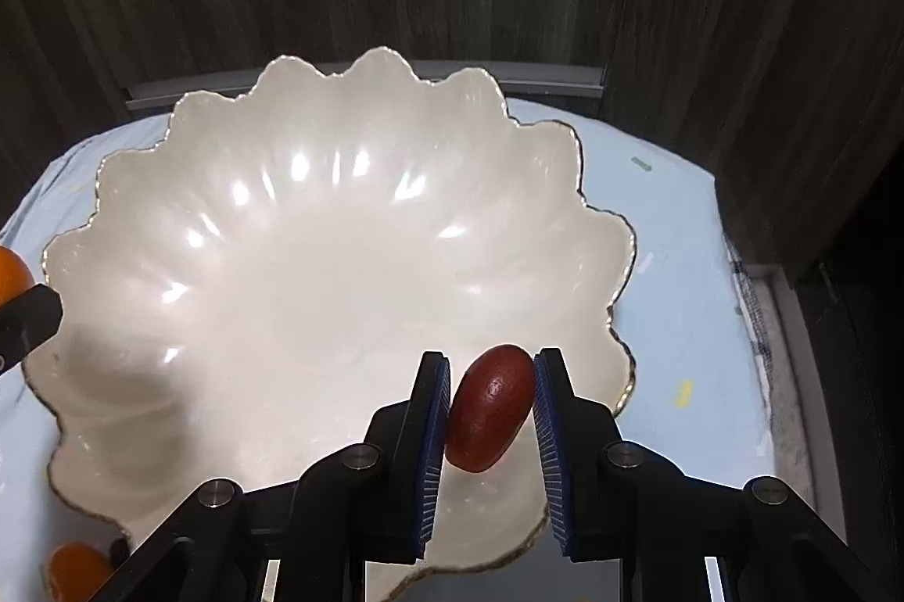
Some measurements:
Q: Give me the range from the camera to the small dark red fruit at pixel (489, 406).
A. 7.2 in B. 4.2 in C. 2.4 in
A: B.
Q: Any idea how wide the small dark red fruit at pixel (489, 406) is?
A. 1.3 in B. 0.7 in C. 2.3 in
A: B.
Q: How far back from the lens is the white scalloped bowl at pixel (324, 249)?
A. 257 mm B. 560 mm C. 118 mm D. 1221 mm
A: A.
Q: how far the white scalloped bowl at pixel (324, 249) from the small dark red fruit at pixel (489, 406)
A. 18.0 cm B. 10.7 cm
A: A.
